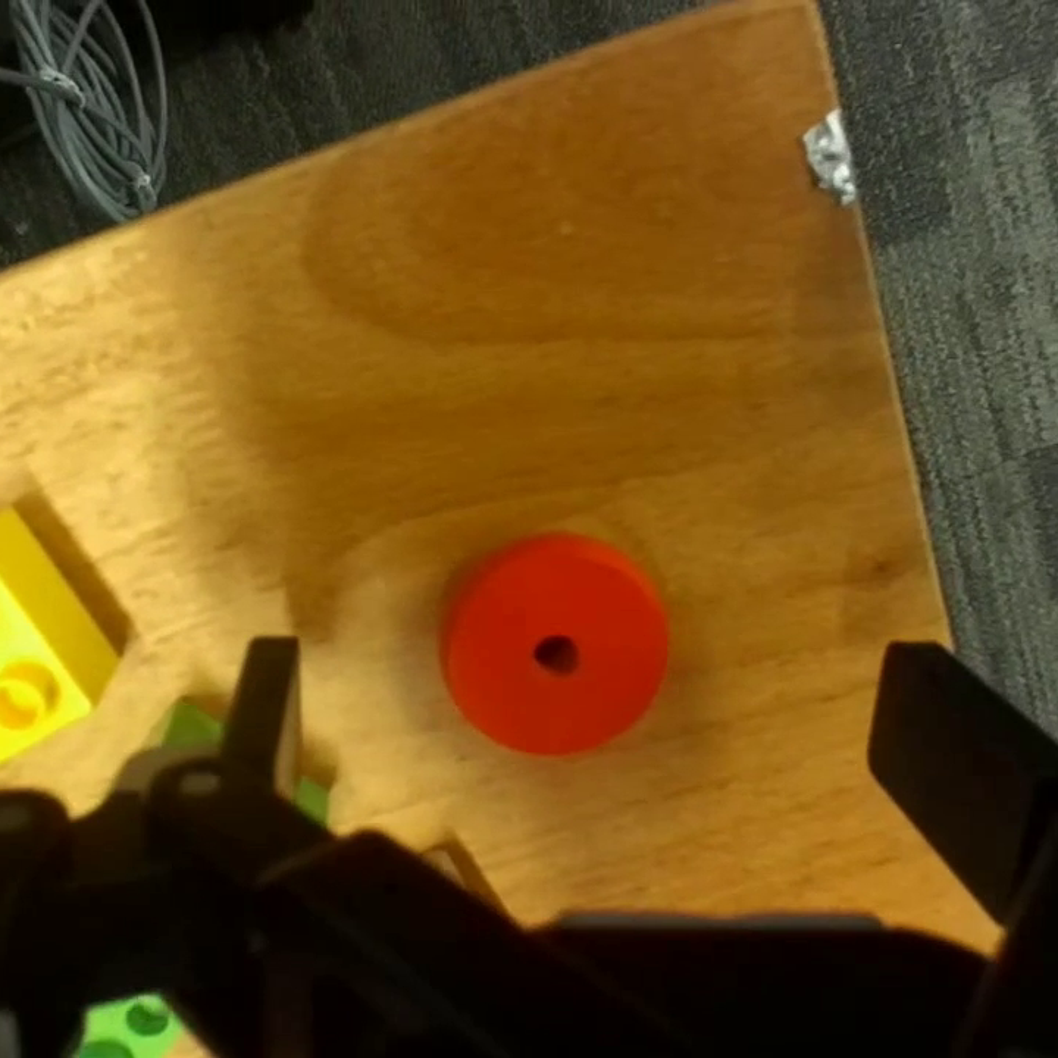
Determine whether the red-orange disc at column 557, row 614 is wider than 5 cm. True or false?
false
